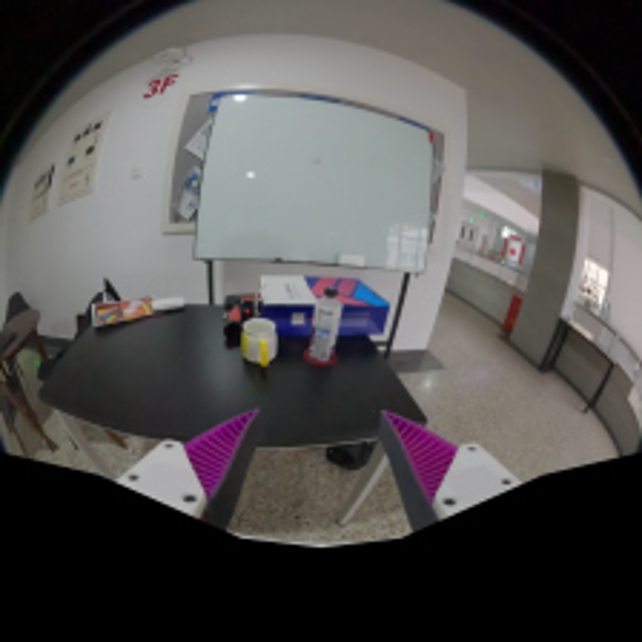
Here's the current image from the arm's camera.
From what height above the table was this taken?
36.7 cm.
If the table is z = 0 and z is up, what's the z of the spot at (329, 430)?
0.0 cm.
